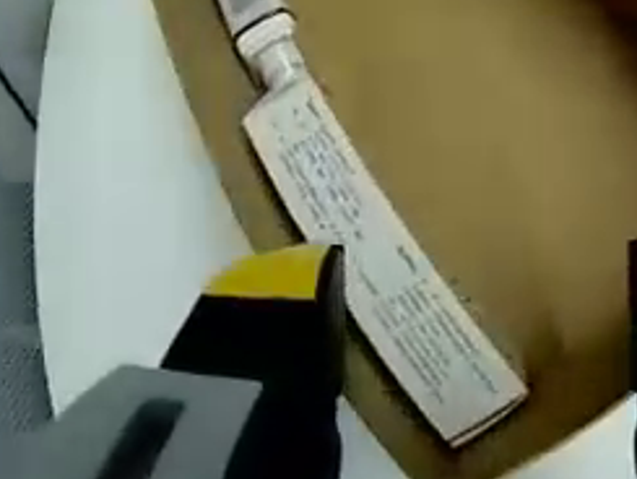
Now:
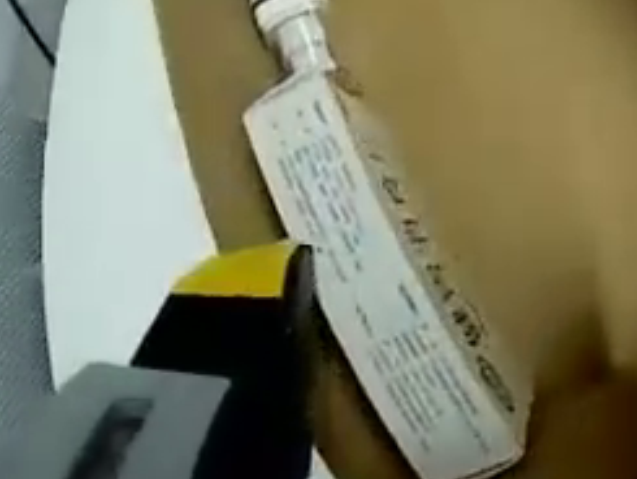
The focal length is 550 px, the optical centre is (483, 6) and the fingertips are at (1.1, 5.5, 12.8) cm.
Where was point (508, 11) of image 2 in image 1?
[458, 25]
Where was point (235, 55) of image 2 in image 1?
[227, 73]
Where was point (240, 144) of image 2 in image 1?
[243, 145]
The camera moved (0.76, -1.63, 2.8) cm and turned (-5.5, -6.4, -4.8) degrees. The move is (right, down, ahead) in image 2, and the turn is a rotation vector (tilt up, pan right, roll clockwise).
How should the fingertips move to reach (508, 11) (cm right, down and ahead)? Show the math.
Same point in image 1: (458, 25)
Lens distortion: small
Corrected for the turn = (458, 25) rotated by (5.5, 6.4, 4.8) degrees = (520, -27)
Shift in y = -27 - 11 = -38 px
Pixels from centre = -27 - 6 = -33 px
Depth = (focal length × move down - pixels from centre × move ahead) / shift = (550 × (-1.63) - (-33) × 2.8) / (-38) = (-896.5 - (-92.4)) / (-38) = -804.1 / (-38) = 21.2 cm
Right of the camera = (x - centre x) × depth / focal length = (508 - 483) × 21.2 / 550 = 1.0 cm
Down from the camera = (y - centre y) × depth / focal length = (11 - 6) × 21.2 / 550 = 0.2 cm
From the fingertips = (right, down, depth) - fingertips = (1.0, 0.2, 21.2) - (1.1, 5.5, 12.8) = (-0.1, -5.3, 8.4) cm
Would closing now pinch that exact spot? no
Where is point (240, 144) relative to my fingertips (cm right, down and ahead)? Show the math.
Same point in image 1: (243, 145)
Lens distortion: noticeable, but triangulation still works here
Corrected for the turn = (243, 145) rotated by (5.5, 6.4, 4.8) degrees = (309, 69)
Shift in y = 69 - 144 = -75 px
Pixels from centre = 69 - 6 = 63 px
Depth = (focal length × move down - pixels from centre × move ahead) / shift = (550 × (-1.63) - 63 × 2.8) / (-75) = (-896.5 - 176.4) / (-75) = -1072.9 / (-75) = 14.3 cm
Right of the camera ≈ -6.9 cm
Down from the camera ≈ 3.9 cm
From the fingertips = (right, down, depth) - fingertips = (-6.9, 3.9, 14.3) - (1.1, 5.5, 12.8) = (-8.0, -1.6, 1.5) cm
Would closing now pinch that exact spot? no
